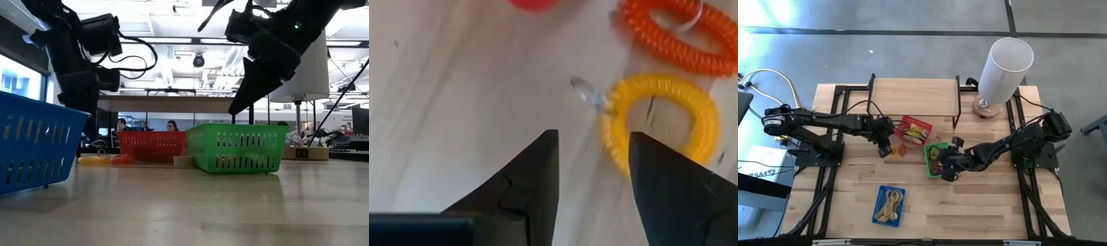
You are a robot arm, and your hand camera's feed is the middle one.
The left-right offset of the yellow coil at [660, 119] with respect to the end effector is 34 mm to the right.
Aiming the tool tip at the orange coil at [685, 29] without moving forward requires 44 mm to the right and 32 mm up.
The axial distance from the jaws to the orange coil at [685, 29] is 52 mm.
